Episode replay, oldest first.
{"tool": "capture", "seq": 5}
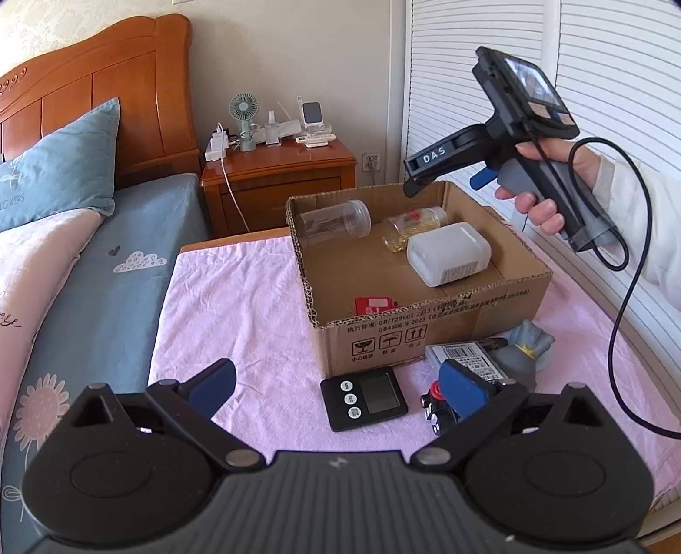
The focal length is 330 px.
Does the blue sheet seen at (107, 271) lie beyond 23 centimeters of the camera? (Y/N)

Y

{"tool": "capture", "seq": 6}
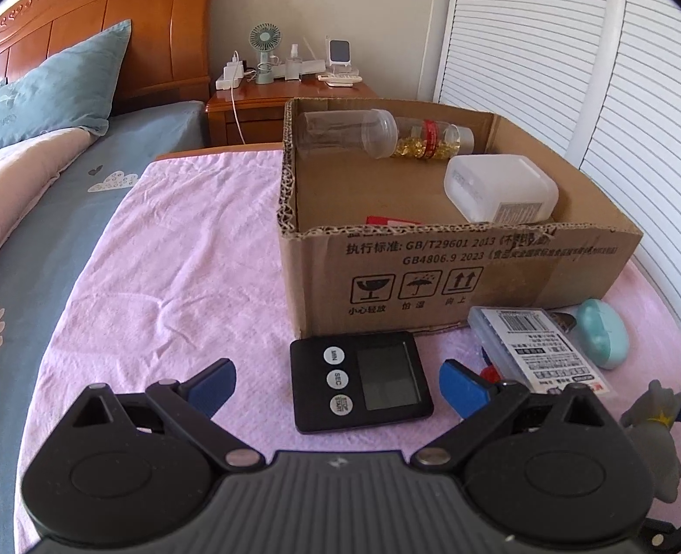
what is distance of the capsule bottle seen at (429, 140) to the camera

Close to 30.7 centimeters.

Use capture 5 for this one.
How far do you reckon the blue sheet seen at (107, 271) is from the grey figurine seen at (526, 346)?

Just about 74.1 centimeters.

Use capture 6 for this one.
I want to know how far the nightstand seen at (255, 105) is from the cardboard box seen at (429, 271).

Estimated: 77.5 centimeters.

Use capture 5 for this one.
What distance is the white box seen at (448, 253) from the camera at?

It's about 34.7 centimeters away.

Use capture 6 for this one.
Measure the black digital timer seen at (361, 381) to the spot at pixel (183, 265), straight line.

It comes to 15.1 centimeters.

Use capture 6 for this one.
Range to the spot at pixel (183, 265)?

21.6 centimeters from the camera.

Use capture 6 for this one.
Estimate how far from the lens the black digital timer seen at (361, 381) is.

Looks like 15.6 centimeters.

